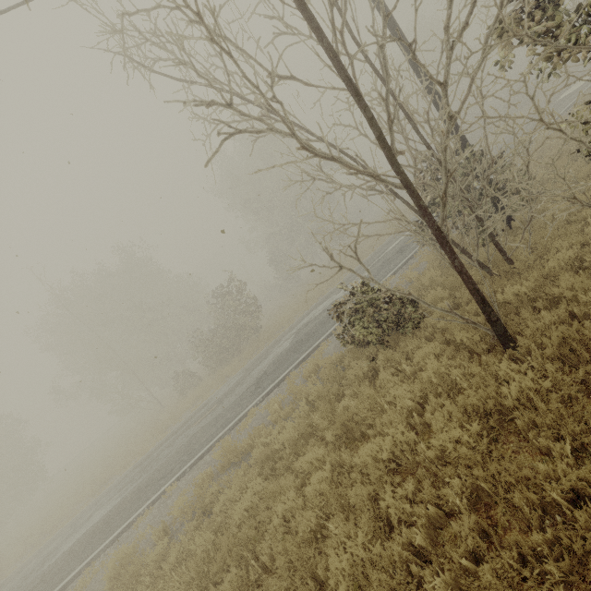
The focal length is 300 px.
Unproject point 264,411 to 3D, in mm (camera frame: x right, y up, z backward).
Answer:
(-1076, -4032, -10281)

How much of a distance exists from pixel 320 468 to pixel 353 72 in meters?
6.82

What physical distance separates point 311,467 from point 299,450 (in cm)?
110

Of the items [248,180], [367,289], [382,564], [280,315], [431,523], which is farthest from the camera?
[248,180]

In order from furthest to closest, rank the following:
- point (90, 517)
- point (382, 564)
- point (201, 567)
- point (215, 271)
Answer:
point (215, 271) > point (90, 517) > point (201, 567) > point (382, 564)

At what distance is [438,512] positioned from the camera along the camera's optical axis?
3.62m

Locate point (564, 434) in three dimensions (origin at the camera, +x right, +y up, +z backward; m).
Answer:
(3.13, -1.61, -3.43)

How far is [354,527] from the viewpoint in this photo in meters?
3.94

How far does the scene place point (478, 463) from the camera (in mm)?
3607

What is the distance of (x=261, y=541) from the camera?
4.95 m

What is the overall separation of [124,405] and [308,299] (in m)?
29.5

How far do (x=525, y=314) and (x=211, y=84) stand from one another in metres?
6.36

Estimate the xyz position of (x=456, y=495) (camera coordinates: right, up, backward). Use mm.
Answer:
(1875, -2326, -3438)

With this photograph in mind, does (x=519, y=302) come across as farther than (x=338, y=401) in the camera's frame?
No

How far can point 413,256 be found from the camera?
549 inches

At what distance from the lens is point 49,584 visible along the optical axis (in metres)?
9.53

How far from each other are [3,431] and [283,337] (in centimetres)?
3036

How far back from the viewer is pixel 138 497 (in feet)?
35.6

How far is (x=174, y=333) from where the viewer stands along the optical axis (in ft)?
114

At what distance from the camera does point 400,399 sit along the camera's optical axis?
18.9 ft

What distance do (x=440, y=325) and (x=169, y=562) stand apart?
7.83 meters

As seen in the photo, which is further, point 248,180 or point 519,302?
point 248,180

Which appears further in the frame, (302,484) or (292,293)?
(292,293)
